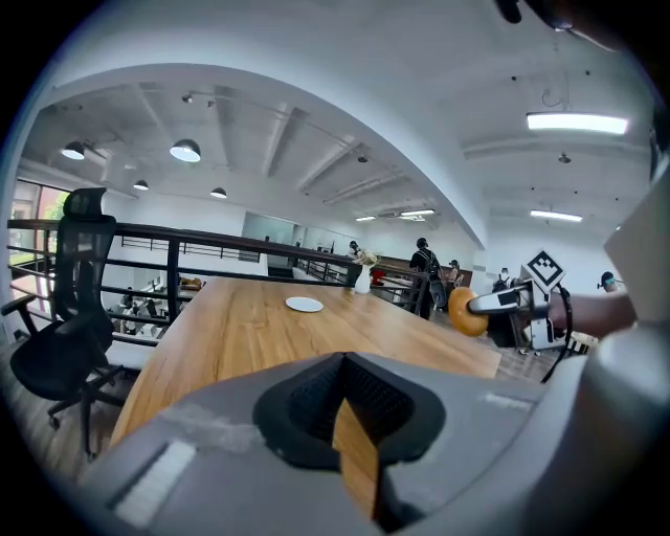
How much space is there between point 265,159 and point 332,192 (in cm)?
258.0

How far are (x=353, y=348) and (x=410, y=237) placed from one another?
5.71 metres

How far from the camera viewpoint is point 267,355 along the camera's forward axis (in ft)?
0.98

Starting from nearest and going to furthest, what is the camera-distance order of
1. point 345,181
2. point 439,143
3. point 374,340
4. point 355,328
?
point 374,340 → point 355,328 → point 439,143 → point 345,181

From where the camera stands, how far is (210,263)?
442.7 cm

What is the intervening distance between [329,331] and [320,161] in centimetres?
491.4

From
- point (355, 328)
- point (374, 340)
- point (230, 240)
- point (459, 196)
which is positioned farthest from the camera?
point (459, 196)

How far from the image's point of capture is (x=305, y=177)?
5072 millimetres

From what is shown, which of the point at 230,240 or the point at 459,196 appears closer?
the point at 230,240

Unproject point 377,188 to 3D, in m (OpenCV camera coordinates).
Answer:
(1.271, -2.527, 4.532)

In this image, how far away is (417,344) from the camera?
47.1 cm

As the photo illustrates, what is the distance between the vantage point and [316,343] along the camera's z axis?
0.39 m

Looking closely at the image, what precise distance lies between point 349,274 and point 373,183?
12.766 ft

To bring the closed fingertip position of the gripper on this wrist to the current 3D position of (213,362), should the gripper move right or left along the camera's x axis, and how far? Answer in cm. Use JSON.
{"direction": "left", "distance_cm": 24.0}

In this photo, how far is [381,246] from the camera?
5966 millimetres

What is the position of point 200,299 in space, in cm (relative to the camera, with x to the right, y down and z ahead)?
(-47.0, 10.5, 44.1)

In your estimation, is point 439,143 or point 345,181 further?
point 345,181

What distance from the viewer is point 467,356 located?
41.1cm

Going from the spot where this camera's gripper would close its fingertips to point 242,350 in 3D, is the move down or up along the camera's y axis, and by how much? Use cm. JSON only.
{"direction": "down", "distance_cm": 12.1}

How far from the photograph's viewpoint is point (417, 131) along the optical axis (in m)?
1.46

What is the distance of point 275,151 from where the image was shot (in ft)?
12.18

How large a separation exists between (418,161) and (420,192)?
3121 mm

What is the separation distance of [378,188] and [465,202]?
8.981ft

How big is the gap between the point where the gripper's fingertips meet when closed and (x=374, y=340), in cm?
40.8

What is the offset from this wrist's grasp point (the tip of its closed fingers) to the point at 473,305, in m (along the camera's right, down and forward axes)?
(0.218, 0.005, 0.099)

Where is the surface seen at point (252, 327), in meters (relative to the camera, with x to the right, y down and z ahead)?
(-0.230, 0.158, 0.390)

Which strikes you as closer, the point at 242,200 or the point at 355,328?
the point at 355,328
